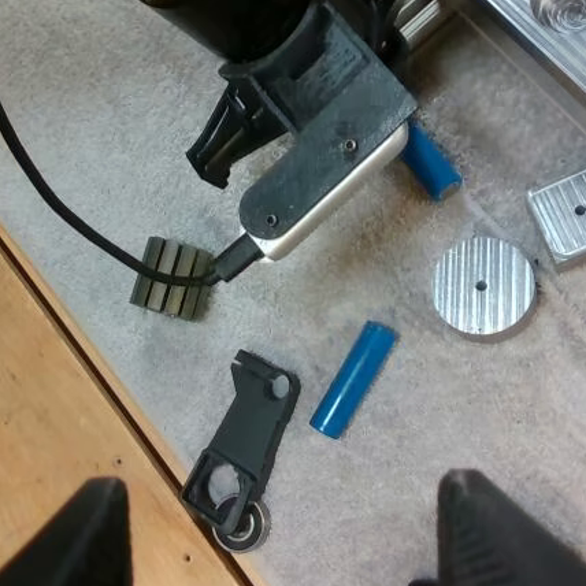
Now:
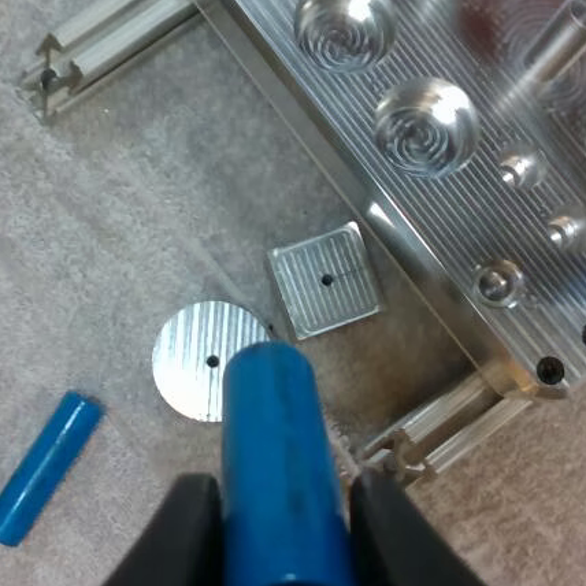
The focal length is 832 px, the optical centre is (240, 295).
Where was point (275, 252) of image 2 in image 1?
[531, 193]
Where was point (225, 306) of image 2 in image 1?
[487, 240]
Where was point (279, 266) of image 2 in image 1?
[535, 204]
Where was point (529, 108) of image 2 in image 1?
out of view
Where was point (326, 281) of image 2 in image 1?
[580, 211]
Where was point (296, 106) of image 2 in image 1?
[540, 68]
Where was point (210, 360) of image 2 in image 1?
[479, 285]
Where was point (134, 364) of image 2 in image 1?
[419, 299]
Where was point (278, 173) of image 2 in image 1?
[536, 131]
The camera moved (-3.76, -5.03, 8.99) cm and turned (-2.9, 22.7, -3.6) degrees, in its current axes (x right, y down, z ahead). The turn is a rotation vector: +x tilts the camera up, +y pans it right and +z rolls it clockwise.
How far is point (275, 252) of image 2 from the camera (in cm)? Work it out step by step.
Match in image 1: (531, 193)
Lens distortion: small
Without the rotation = (531, 193) rotated by (2.9, -22.7, 3.6) degrees = (198, 164)
Disparity in y = 164 - 252 = -88 px
Pixels from centre = 164 - 295 = -131 px
Depth = (focal length × move down - pixels from centre × move ahead) / disparity = (832 × (-5.03) - (-131) × 8.99) / (-88) = (-4184.96 - (-1177.69)) / (-88) = -3007.27 / (-88) = 34.2 cm
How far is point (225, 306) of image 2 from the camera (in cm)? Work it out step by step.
Match in image 1: (487, 240)
Lens distortion: small
Without the rotation = (487, 240) rotated by (2.9, -22.7, 3.6) degrees = (155, 205)
Disparity in y = 205 - 306 = -101 px
Pixels from centre = 205 - 295 = -90 px
Depth = (focal length × move down - pixels from centre × move ahead) / disparity = (832 × (-5.03) - (-90) × 8.99) / (-101) = (-4184.96 - (-809.1)) / (-101) = -3375.86 / (-101) = 33.4 cm
